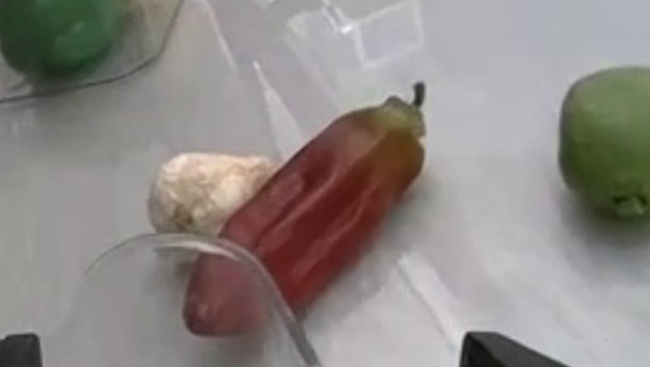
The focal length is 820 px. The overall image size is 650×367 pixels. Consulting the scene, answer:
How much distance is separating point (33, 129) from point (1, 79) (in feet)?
0.156

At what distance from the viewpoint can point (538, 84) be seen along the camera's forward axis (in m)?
0.383

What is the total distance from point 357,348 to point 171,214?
0.093m

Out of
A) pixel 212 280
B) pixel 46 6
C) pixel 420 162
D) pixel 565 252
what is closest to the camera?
pixel 212 280

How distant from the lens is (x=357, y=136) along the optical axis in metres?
0.321

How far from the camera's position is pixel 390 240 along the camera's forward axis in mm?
326

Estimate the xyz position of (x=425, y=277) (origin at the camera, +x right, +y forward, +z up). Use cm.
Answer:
(3.5, 30.8, -3.5)

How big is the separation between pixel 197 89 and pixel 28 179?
0.340 feet

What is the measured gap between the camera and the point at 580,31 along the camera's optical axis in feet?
1.338

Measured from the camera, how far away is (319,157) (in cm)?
31.6

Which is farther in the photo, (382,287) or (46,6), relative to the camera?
(46,6)

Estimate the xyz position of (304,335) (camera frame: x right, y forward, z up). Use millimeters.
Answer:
(-8, 295, -55)

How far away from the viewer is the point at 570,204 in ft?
1.056

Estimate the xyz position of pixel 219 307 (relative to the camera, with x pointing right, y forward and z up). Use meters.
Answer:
(-0.035, 0.269, -0.042)

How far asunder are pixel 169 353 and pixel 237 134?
0.447ft

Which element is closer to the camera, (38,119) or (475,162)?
(475,162)

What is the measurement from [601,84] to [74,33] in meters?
0.280

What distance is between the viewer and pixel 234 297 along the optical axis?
0.901 feet

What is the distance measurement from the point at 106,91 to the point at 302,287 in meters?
0.230

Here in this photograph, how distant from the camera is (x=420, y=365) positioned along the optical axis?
0.278 meters

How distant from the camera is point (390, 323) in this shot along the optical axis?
29.4 centimetres

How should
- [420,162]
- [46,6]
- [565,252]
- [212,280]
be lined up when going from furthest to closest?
[46,6]
[420,162]
[565,252]
[212,280]

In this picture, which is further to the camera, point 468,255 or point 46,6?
point 46,6
